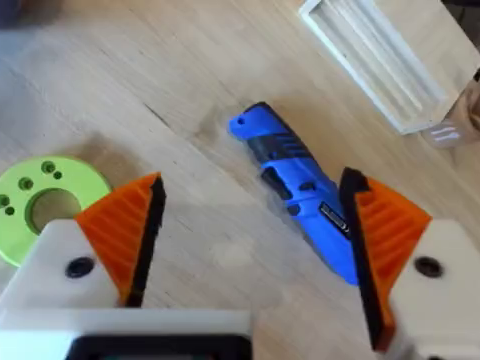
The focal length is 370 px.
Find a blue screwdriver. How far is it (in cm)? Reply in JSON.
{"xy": [296, 185], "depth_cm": 34.4}
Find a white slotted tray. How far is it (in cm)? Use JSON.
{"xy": [381, 60], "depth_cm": 41.4}
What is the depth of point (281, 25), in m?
0.412
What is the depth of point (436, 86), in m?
0.412
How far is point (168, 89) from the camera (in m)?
0.353
